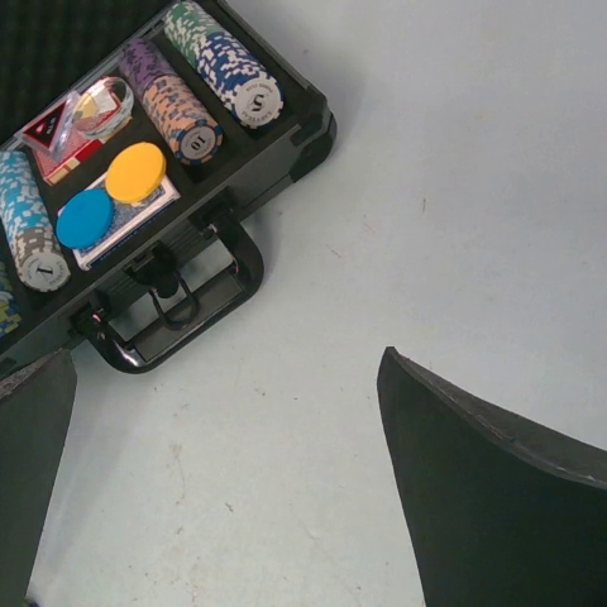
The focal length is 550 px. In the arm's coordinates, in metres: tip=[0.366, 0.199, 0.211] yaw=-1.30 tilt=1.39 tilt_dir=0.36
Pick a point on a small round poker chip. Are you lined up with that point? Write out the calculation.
Small round poker chip: at (85, 218)
Going straight down, the gripper lands at: (385, 479)
Gap right in the image ≈ -0.183 m
Gap up in the image ≈ 0.192 m
Image right, in the arm's axes = (cos(yaw), sin(yaw)) = (cos(-1.30), sin(-1.30)) = (0.267, -0.964)
Image up, in the arm's axes = (-sin(yaw), cos(yaw)) = (0.964, 0.267)
Move = gap right * image right + gap up * image up = -0.183 * (0.267, -0.964) + 0.192 * (0.964, 0.267) = (0.136, 0.228) m
New position = tip + move = (0.366, 0.199) + (0.136, 0.228) = (0.502, 0.427) m
Length of the move = sqrt(0.136^2 + 0.228^2) = 0.265 m
Lined up (within 0.02 m)? 0.265 >= 0.02, so no
